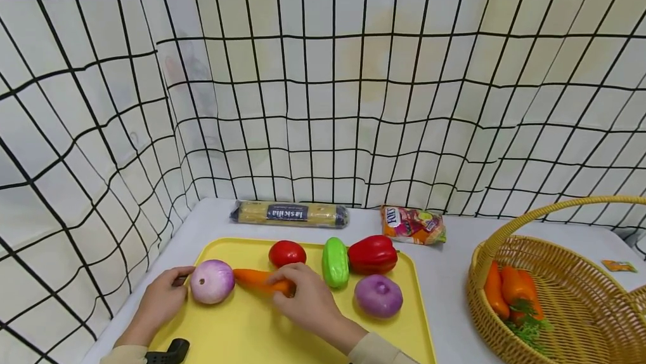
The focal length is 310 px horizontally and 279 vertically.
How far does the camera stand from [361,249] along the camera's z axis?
23.41 inches

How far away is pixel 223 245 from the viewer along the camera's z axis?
2.038 feet

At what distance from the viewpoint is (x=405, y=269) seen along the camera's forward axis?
0.603m

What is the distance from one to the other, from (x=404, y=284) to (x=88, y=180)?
53.7 centimetres

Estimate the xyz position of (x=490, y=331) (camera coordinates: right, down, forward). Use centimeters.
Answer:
(25.4, 25.2, 47.2)

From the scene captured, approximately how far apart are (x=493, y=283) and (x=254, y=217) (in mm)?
490

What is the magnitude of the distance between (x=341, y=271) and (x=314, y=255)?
9.0 cm

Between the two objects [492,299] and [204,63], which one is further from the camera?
[204,63]

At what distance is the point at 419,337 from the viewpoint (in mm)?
486

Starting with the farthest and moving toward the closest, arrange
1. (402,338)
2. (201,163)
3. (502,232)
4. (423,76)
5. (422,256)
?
(201,163) > (422,256) > (423,76) > (402,338) > (502,232)

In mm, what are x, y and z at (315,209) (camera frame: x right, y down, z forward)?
(-17, 71, 711)

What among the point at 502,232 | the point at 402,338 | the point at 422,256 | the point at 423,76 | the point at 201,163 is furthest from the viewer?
the point at 201,163

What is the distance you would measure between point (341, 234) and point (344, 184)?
0.152 meters

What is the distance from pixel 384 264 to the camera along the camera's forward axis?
578 millimetres

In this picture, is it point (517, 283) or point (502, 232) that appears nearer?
point (502, 232)

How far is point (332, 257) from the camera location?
572mm

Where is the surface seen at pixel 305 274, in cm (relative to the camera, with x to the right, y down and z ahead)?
(-2.7, 15.6, 46.5)

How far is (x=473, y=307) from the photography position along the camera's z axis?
52.0cm

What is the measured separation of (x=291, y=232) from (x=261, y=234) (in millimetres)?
65

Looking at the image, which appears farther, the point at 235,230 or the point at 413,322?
the point at 235,230

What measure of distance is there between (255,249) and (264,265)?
0.045 m

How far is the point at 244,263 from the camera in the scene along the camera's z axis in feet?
1.939

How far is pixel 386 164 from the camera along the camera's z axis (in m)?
0.703
